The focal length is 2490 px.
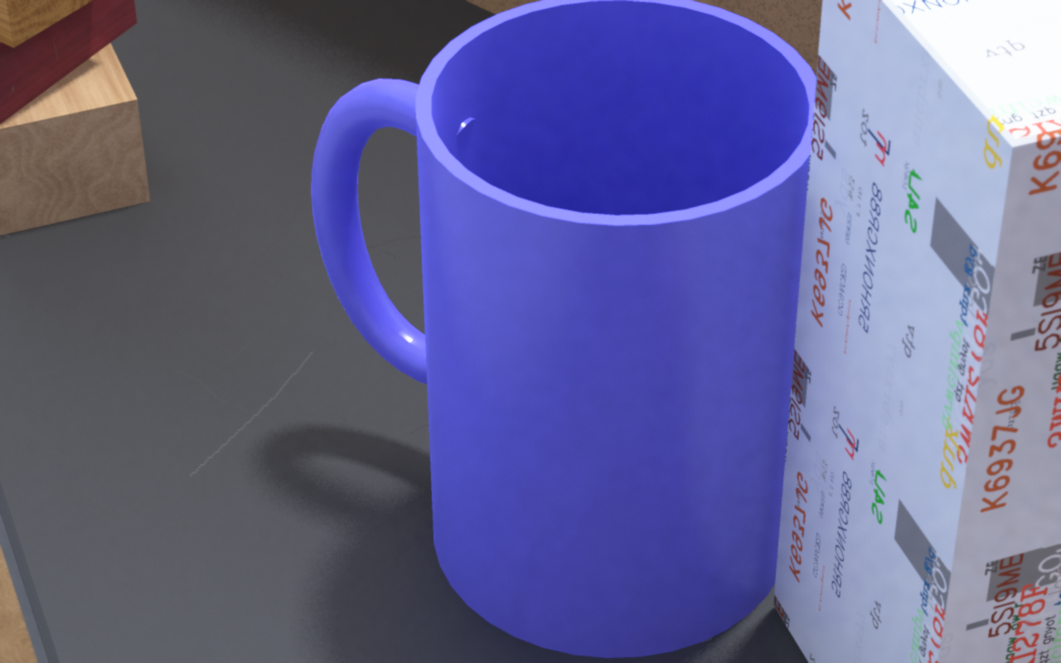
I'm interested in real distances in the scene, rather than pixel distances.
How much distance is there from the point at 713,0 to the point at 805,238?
196 millimetres

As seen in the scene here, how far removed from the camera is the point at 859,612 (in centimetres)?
48.2

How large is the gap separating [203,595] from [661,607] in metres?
0.099

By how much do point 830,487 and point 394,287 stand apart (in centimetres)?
16.6

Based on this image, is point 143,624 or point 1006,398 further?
point 143,624

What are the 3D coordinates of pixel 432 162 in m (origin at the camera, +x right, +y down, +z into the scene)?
(-0.018, -0.032, 0.466)

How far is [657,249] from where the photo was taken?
0.451m

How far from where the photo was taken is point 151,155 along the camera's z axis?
658mm

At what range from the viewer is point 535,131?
521 millimetres

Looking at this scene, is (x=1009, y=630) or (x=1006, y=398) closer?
(x=1006, y=398)

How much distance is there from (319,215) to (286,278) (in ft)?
0.271

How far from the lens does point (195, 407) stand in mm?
581

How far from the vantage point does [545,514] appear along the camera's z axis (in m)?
0.496

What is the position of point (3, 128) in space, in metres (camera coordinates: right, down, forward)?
(-0.130, -0.050, 0.613)

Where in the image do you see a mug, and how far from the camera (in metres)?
(595, 323), 0.462 metres

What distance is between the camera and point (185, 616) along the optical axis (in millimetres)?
529

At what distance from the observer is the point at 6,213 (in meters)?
0.628

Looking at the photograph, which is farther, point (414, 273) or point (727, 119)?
point (414, 273)
